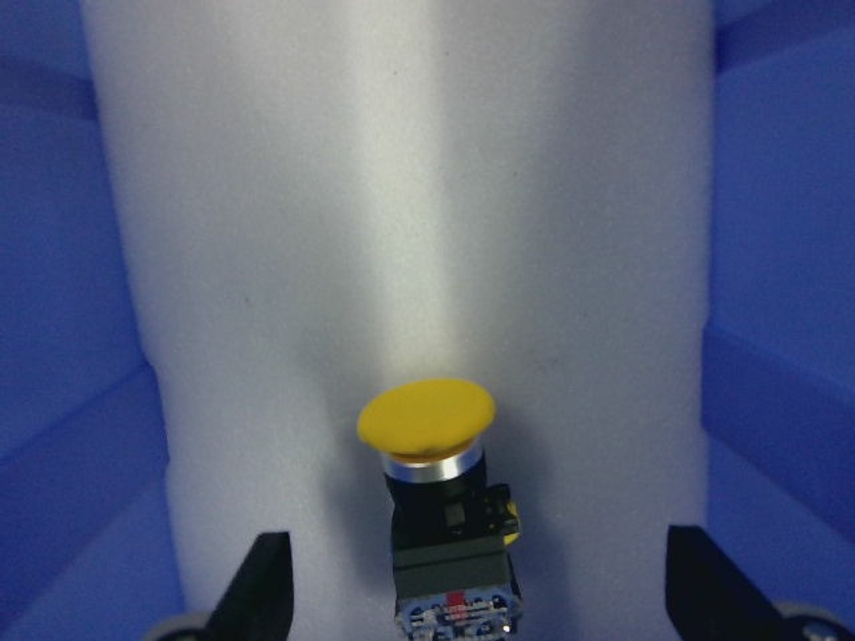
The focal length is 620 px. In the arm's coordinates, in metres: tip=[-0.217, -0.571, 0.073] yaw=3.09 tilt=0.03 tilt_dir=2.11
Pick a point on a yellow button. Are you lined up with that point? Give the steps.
Yellow button: at (425, 417)
Going straight down, the gripper lands at: (472, 524)
Error right in the image: about -0.012 m
Error up in the image: about 0.027 m
Image right, in the arm's axes = (cos(yaw), sin(yaw)) = (cos(3.09), sin(3.09)) = (-0.999, 0.052)
Image up, in the arm's axes = (-sin(yaw), cos(yaw)) = (-0.052, -0.999)
Move = error right * image right + error up * image up = -0.012 * (-0.999, 0.052) + 0.027 * (-0.052, -0.999) = (0.011, -0.028) m
New position = tip + move = (-0.217, -0.571) + (0.011, -0.028) = (-0.206, -0.599) m
Length of the move = sqrt(0.011^2 + (-0.028)^2) = 0.030 m
Lined up (within 0.02 m)? 0.030 >= 0.02, so no
